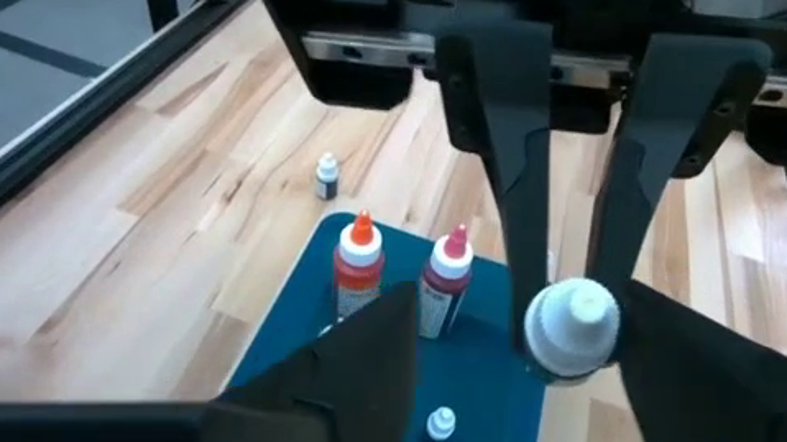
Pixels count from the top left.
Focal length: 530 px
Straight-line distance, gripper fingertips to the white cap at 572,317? 0.6 in
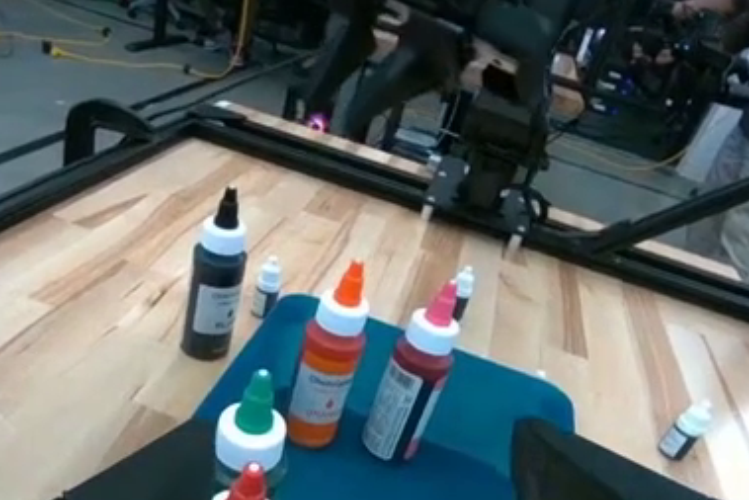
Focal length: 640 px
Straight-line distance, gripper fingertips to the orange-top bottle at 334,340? 9.4 in
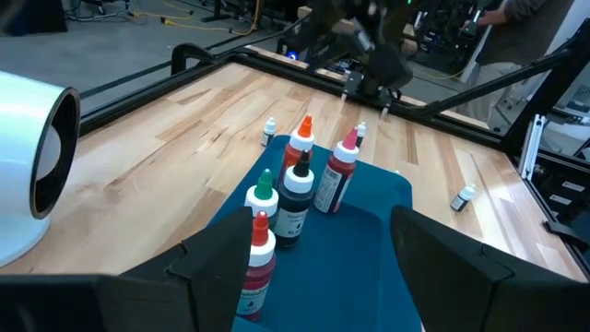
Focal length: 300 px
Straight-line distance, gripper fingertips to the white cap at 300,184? 6.7 in
